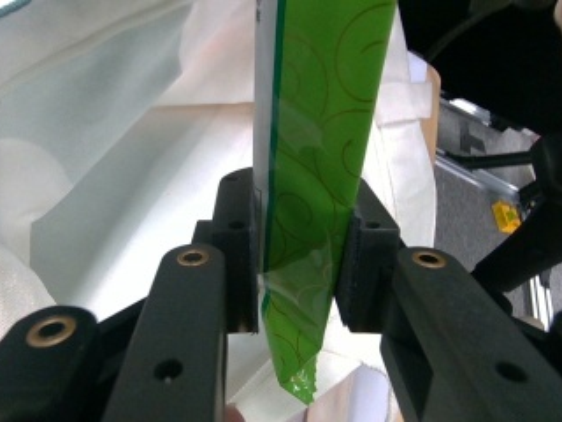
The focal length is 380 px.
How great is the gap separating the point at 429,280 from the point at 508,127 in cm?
195.4

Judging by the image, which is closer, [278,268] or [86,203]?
[278,268]

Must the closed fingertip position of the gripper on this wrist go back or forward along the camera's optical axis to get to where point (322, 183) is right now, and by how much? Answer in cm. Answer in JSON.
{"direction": "back", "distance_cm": 2.3}

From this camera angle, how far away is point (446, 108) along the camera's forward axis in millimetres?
1687

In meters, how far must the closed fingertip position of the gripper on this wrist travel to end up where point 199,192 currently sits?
0.17

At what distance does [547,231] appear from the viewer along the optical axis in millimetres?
482

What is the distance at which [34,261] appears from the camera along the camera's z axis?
0.20 meters

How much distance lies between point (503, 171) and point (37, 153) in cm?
168.5

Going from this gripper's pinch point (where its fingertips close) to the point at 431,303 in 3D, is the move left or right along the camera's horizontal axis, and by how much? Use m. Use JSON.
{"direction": "right", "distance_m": 0.026}

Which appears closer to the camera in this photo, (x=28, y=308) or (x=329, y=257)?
(x=329, y=257)

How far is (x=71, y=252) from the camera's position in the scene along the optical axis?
211 mm

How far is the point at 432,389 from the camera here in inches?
2.43

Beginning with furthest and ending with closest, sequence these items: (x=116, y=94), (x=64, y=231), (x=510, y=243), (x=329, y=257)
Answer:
(x=510, y=243), (x=64, y=231), (x=116, y=94), (x=329, y=257)

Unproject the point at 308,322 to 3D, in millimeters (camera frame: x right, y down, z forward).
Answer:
(7, 30, 103)

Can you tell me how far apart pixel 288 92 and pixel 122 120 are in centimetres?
15.6

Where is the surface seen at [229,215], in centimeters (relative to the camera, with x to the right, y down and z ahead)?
(-1.2, 0.1, 8.9)

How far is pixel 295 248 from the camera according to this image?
9.5cm

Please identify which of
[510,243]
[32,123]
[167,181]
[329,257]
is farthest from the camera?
[510,243]

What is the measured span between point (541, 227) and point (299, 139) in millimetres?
515

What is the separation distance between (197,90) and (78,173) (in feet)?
0.35

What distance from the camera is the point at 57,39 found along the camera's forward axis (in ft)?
0.45

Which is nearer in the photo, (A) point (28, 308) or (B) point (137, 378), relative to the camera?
(B) point (137, 378)

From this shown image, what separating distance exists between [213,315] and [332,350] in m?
0.09

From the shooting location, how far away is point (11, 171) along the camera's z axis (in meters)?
0.16

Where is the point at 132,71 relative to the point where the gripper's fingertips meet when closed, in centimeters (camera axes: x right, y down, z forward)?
(-7.5, -6.6, 8.1)

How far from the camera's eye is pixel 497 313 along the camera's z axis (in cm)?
6.4

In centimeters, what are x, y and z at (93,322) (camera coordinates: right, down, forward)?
(-3.0, 1.8, 6.0)
